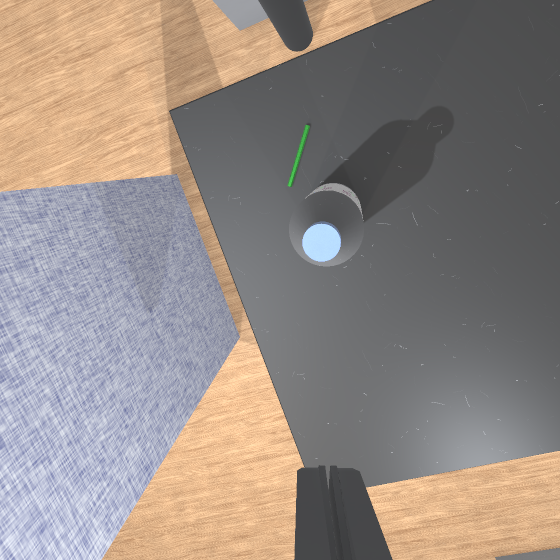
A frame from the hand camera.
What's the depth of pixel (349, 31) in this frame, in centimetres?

approx. 132.4 centimetres

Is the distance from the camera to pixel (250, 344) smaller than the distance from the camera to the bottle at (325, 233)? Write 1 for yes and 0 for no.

0

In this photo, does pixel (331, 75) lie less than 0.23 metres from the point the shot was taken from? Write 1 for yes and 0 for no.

0

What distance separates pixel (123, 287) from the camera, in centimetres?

approx. 101.3 centimetres

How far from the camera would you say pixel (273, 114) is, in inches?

approx. 21.6 inches

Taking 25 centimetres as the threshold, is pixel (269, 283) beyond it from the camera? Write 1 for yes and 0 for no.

1

